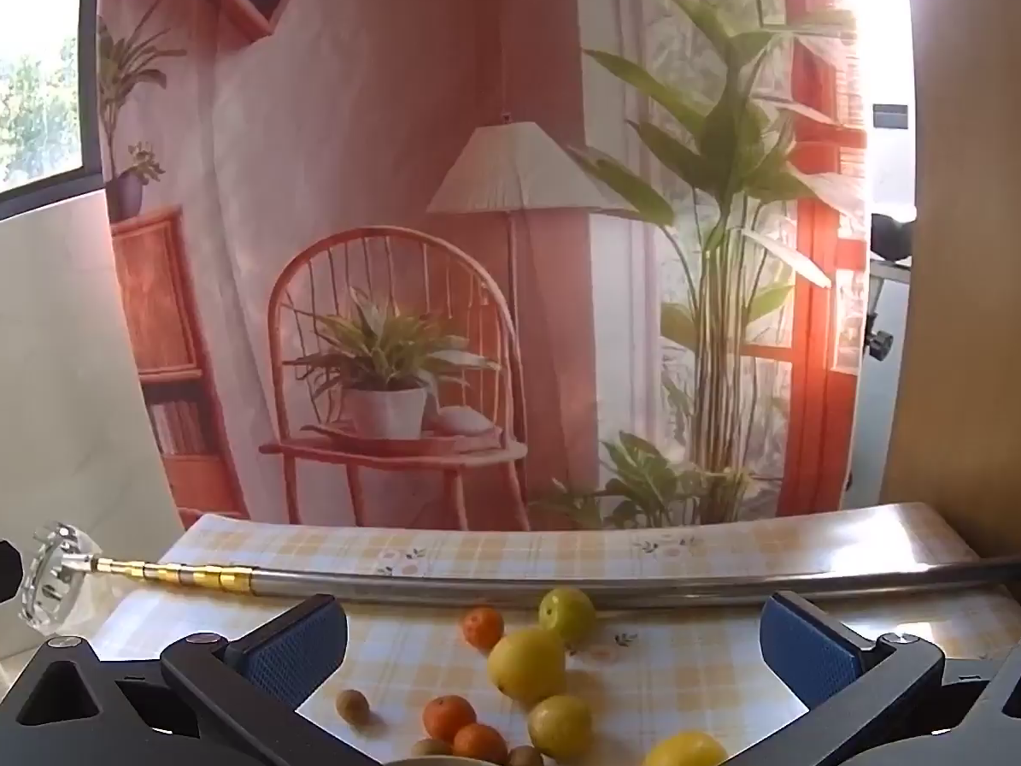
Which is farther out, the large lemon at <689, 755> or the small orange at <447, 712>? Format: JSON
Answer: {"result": "small orange"}
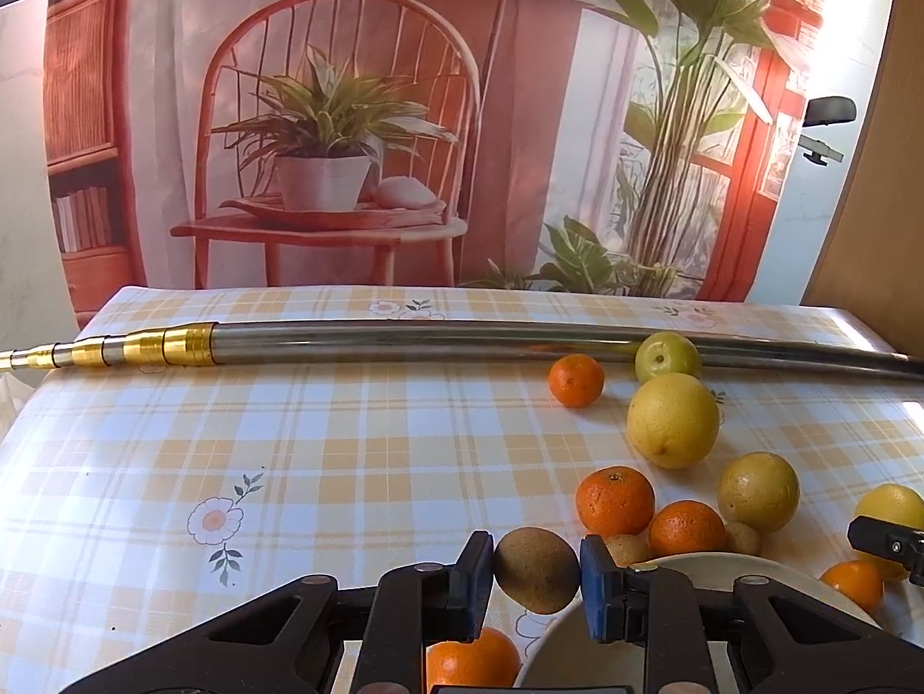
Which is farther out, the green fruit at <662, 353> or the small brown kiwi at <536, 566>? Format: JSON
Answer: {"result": "green fruit"}
